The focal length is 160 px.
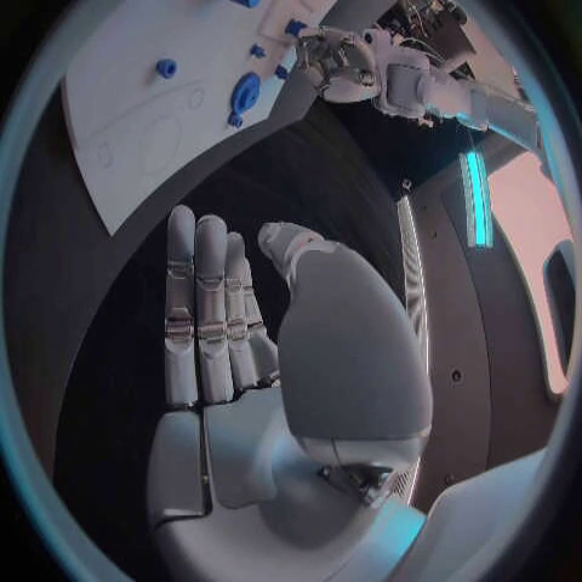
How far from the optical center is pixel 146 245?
21.8 cm

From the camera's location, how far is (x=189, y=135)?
6.44 inches

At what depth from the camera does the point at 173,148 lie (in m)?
0.153

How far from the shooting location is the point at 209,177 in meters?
0.319

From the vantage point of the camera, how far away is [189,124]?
148 mm

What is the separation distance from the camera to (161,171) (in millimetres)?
159

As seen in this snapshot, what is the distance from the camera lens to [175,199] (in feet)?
0.809
